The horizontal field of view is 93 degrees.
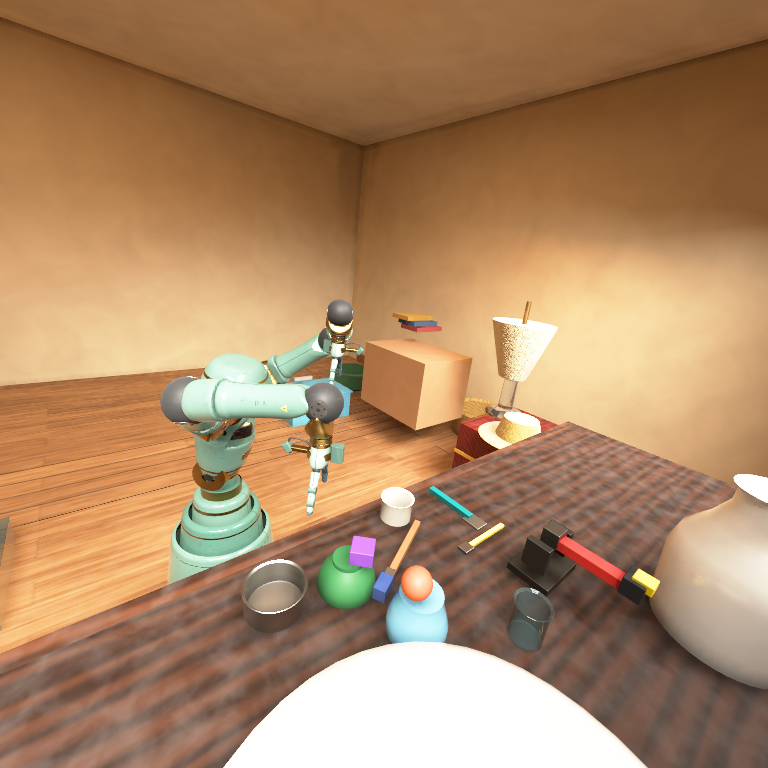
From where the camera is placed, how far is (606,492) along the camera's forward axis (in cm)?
111.7

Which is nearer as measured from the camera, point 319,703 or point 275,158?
point 319,703

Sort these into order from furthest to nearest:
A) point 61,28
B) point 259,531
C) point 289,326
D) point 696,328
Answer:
point 289,326, point 61,28, point 696,328, point 259,531

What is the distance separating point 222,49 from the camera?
268.1cm

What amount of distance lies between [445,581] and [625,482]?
80.7 cm

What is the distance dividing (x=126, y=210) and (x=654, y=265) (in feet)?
14.256

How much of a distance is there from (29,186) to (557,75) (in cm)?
409.9

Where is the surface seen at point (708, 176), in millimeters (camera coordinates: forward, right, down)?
(2197, 1957, -1252)

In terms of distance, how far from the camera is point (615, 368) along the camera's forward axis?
2.710 m

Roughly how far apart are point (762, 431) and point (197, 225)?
4820 millimetres

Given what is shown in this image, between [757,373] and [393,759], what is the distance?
9.348ft

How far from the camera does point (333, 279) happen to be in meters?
4.894

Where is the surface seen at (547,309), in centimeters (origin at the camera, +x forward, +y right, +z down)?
(304.8, 136.8, -62.3)

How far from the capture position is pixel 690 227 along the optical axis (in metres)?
2.289

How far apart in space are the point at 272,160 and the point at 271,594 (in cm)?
446.5

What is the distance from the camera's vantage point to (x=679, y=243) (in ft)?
7.675

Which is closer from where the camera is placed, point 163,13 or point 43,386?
point 163,13

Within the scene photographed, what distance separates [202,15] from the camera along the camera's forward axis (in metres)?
2.304

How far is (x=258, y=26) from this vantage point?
2.352m

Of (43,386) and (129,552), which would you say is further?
(43,386)

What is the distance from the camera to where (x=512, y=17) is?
2.010 m

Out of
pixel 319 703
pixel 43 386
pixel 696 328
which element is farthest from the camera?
pixel 43 386

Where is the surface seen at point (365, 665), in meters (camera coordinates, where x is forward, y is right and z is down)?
(0.445, -0.023, 0.344)
